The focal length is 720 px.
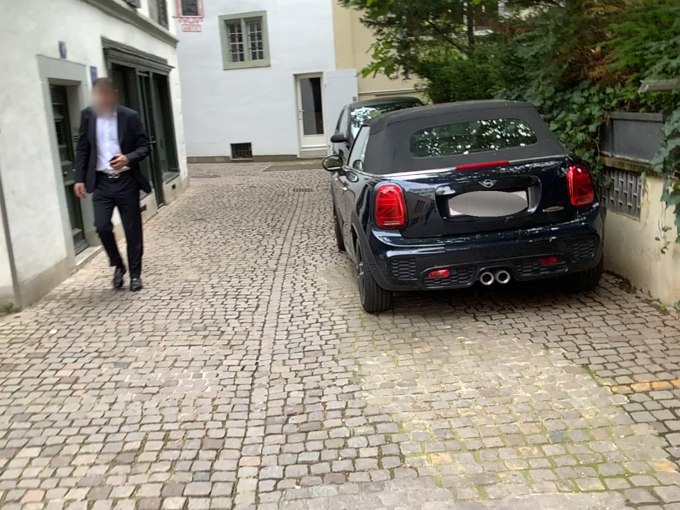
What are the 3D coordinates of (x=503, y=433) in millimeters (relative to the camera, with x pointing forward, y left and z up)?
(3133, -707, -777)

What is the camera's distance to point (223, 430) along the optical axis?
3.40 m

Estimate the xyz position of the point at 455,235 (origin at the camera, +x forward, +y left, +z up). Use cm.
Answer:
(468, -75, 13)

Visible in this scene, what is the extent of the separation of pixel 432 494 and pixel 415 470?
193 mm

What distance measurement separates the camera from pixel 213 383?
3993 millimetres

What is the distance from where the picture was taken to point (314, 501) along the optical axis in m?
2.72

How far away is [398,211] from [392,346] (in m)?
0.90

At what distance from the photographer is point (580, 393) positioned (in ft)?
11.4

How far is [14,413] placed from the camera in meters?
3.70

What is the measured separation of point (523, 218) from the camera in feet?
15.7

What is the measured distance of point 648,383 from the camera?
350cm

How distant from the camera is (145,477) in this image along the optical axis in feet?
9.78

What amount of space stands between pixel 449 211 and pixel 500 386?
144 centimetres

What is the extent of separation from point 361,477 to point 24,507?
1354 millimetres

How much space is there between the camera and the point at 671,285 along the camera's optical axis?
4640 millimetres

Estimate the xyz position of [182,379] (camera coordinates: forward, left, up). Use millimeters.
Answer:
(4065, 904, -720)
